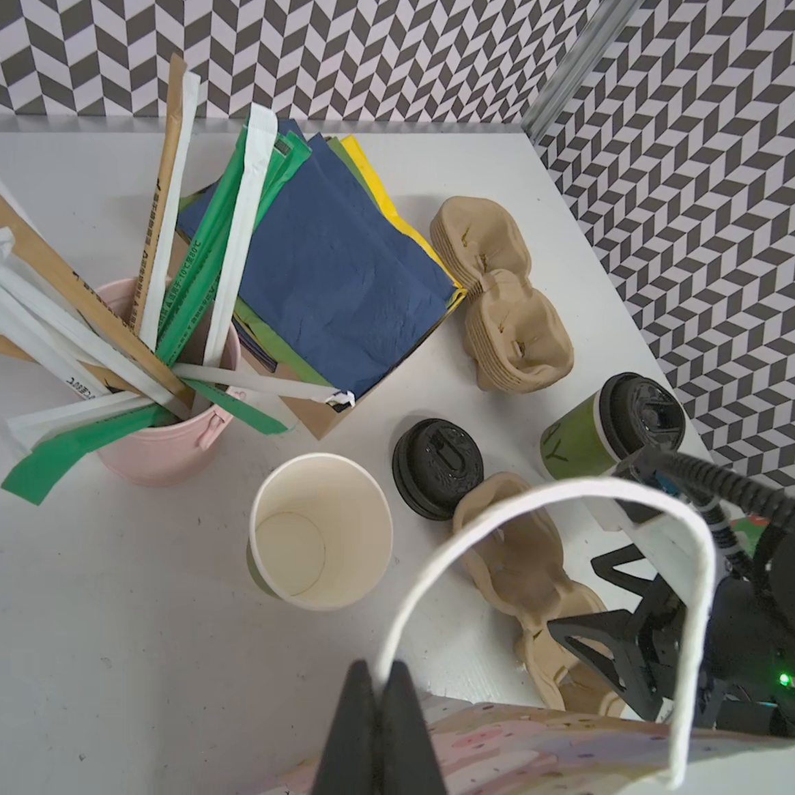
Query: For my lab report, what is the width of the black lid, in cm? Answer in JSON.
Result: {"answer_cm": 7.7}
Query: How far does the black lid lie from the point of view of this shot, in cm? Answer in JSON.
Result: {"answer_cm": 42.1}
